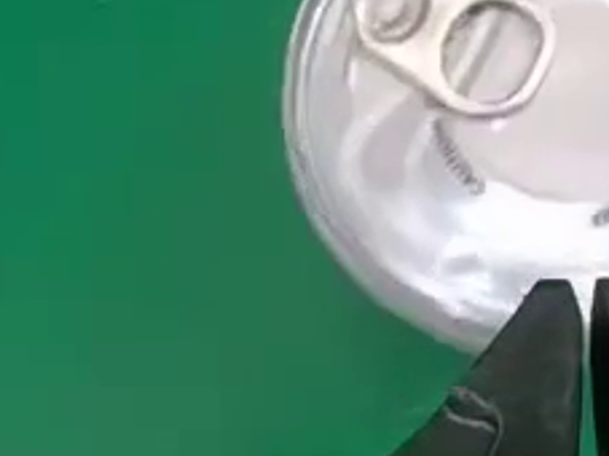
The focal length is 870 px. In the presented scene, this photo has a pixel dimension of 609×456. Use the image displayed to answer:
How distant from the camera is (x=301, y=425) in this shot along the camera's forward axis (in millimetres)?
164

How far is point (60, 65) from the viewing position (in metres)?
0.191

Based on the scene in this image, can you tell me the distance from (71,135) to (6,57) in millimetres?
23

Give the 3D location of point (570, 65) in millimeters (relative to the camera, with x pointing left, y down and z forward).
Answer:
(-42, -26, 135)

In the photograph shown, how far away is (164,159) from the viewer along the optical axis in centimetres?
18.1

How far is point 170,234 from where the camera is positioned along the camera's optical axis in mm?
178

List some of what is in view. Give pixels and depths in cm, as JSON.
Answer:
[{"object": "silver-lidded can", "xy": [564, 81], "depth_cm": 13.4}]

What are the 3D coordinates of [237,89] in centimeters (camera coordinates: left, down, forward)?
(1.2, -2.8, 18.0)

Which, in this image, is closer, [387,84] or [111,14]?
[387,84]

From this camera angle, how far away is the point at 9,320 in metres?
0.183

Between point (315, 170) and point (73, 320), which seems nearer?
point (315, 170)

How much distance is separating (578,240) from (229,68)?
0.084 m

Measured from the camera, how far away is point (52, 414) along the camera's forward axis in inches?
6.96

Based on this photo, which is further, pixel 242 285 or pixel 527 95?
pixel 242 285

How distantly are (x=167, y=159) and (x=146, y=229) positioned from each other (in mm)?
14

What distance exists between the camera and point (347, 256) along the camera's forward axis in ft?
0.442

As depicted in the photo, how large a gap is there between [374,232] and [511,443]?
73mm

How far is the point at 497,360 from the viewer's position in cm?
7.9
